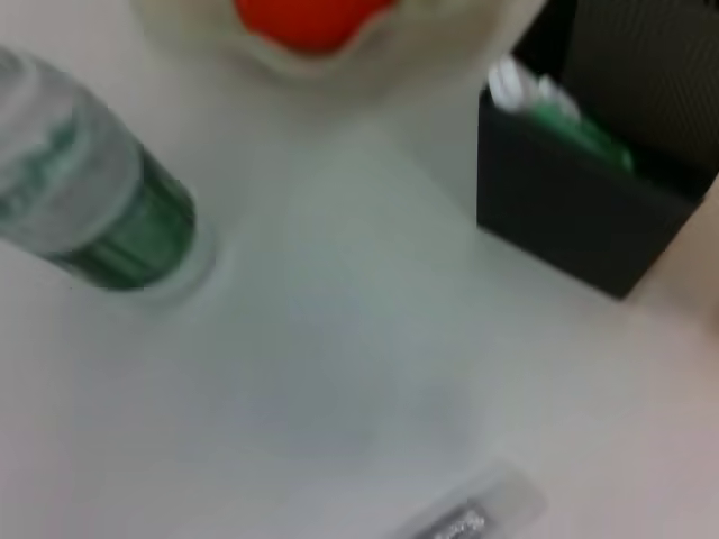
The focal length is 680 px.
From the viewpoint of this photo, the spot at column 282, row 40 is 32.7 cm away.
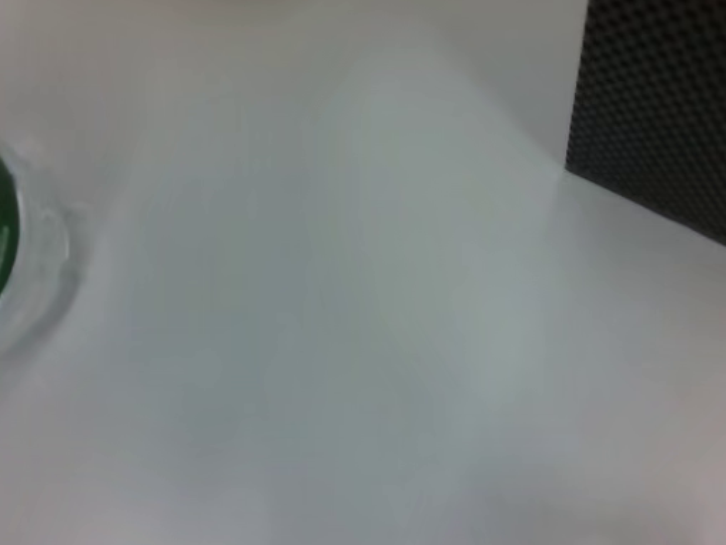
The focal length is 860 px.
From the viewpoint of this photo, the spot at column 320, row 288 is 20.9 cm away.
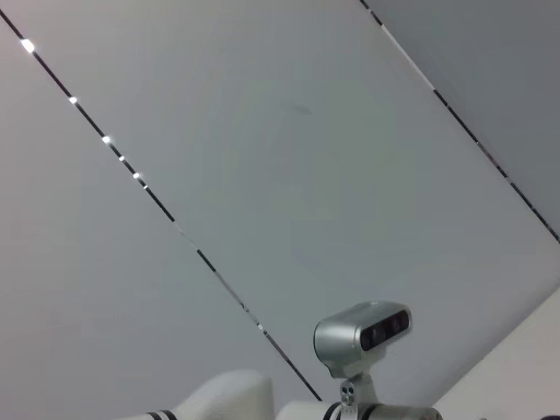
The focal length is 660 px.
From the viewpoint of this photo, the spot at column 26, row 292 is 85.9 cm away.
